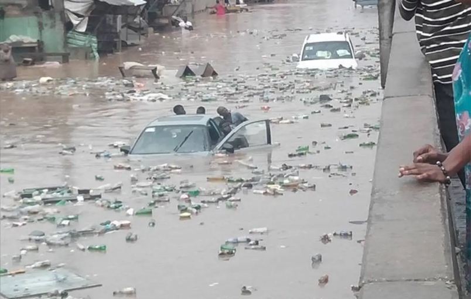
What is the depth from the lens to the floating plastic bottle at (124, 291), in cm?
1021.1
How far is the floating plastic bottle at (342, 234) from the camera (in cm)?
1242.2
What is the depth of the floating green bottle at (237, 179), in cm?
1617.2
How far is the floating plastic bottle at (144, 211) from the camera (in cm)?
1412.5
